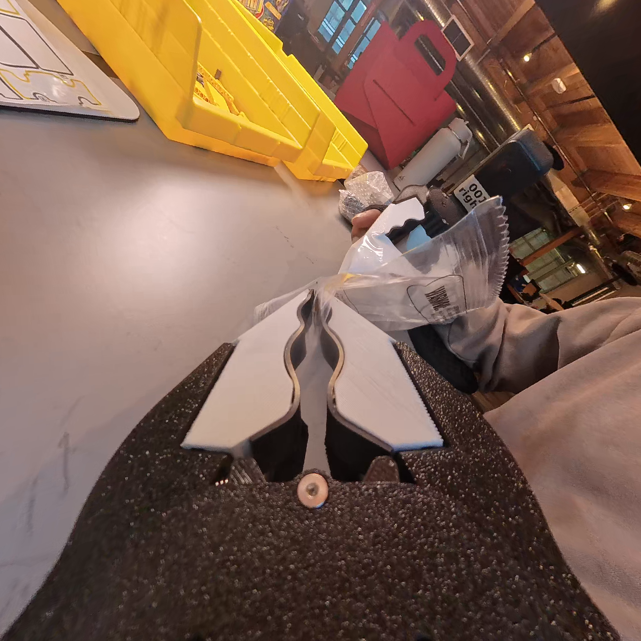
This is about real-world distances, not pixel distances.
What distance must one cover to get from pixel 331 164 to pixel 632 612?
0.59 m

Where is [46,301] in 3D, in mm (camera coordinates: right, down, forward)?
(-132, -9, 130)

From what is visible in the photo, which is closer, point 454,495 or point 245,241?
point 454,495

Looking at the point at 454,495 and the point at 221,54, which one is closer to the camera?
the point at 454,495

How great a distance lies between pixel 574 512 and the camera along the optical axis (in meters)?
0.23

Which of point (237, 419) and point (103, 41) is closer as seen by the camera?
point (237, 419)

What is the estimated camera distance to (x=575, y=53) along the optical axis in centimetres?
255.7

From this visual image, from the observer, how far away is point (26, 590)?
8.4cm

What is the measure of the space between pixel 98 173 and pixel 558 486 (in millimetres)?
465

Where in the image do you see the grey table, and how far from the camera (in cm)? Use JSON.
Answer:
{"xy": [139, 277], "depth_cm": 16.9}

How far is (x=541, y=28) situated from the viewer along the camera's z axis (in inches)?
157.32

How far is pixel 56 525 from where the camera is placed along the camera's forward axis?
3.75 inches

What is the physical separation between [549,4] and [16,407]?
4.36m

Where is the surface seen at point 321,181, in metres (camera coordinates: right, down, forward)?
(0.002, -0.294, 0.568)

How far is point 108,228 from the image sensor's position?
0.17 m

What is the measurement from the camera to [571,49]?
2.55 m

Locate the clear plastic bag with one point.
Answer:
[426, 274]

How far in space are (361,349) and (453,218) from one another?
0.26 metres

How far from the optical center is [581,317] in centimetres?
37.6
